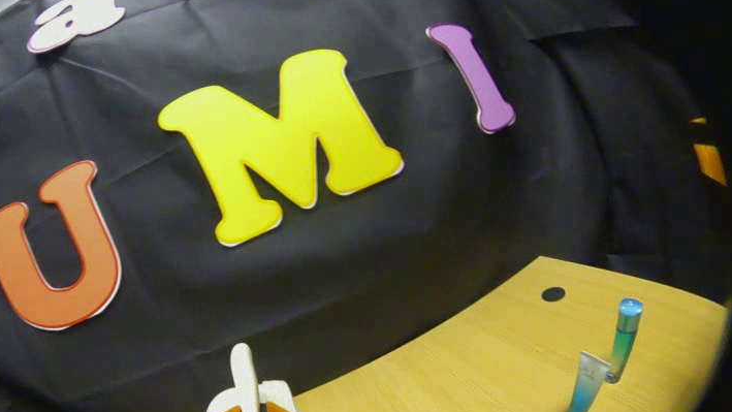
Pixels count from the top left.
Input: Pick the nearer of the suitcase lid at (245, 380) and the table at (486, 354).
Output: suitcase lid
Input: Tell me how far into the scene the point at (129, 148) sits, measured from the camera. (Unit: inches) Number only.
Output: 15.5
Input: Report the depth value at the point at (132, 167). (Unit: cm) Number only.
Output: 39.4
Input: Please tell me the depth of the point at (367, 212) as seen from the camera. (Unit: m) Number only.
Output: 0.528
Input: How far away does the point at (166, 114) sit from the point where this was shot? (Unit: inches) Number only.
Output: 16.4
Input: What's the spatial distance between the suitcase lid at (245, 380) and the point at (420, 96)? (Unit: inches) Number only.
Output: 23.4
